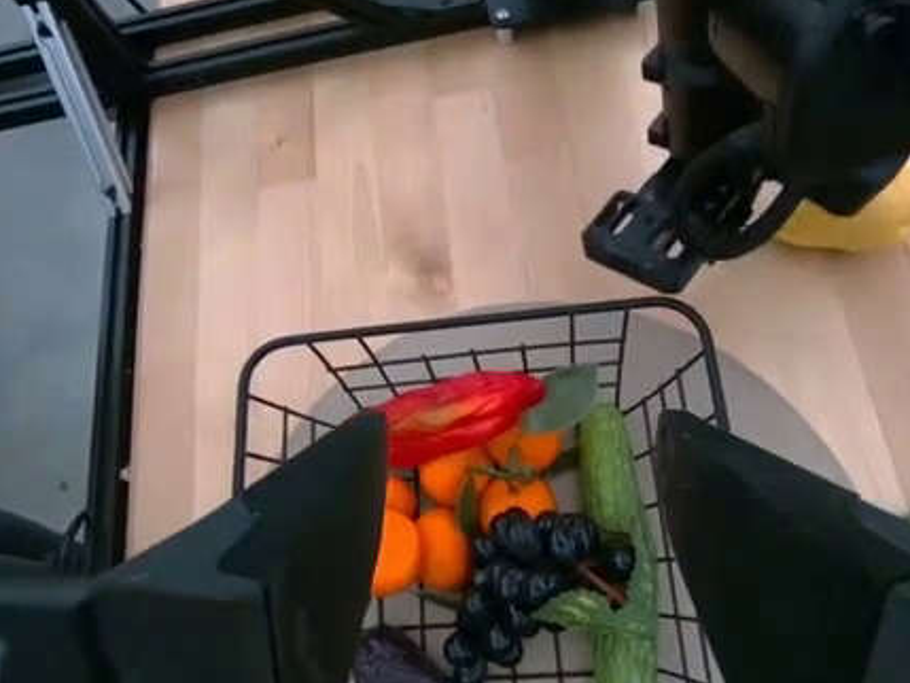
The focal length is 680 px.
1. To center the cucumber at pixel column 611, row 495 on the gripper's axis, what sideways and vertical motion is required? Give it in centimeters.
right by 8.2 and down by 15.6
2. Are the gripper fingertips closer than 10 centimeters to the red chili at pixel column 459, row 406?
no
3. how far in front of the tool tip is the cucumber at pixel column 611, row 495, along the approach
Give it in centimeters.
22.1
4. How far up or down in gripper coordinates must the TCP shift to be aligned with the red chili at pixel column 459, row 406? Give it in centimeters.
down by 10.4
